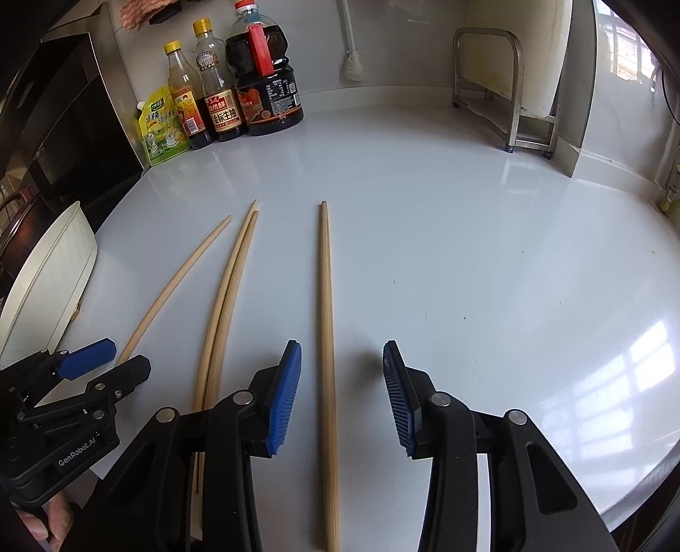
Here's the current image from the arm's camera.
Question: What distance is the spot at pixel (x=443, y=353) from the camera at in millimetres? A rough figure will do. Use a full sentence.
Answer: Along the camera's viewing axis, the spot at pixel (x=443, y=353) is 126 mm out.

Question: Please tell me the depth of the spot at pixel (x=550, y=165) as seen from the camera. Use millimetres. A rough figure will do. Use a full sentence.
Answer: The range from the camera to the spot at pixel (x=550, y=165) is 228 mm.

Question: Does the metal rack at (x=510, y=98) appear closer to the camera than the spot at pixel (x=363, y=90) in this picture? (Y/N)
Answer: Y

Question: In this picture, how far from the camera is the spot at pixel (x=208, y=136) in millimetres? A rough figure will do. Use a full sentence.
Answer: From the viewpoint of this photo, the spot at pixel (x=208, y=136) is 396 mm away.

Question: Which is the more distant of the spot at pixel (x=207, y=323) and the spot at pixel (x=324, y=176)? Use a full sentence.
Answer: Of the pair the spot at pixel (x=207, y=323) and the spot at pixel (x=324, y=176), the one farther out is the spot at pixel (x=324, y=176).

Question: From where this photo was taken, how far away is the spot at pixel (x=387, y=93) in millimetres? A rough figure will do. Use a full sentence.
Answer: The spot at pixel (x=387, y=93) appears at a camera distance of 376 mm.

Question: Find the real distance, not the image one, between the spot at pixel (x=387, y=93) and the metal rack at (x=510, y=98). Use millimetres. A rough figure will do. Use a full sentence.
Answer: The real-world distance between the spot at pixel (x=387, y=93) and the metal rack at (x=510, y=98) is approximately 246 mm.

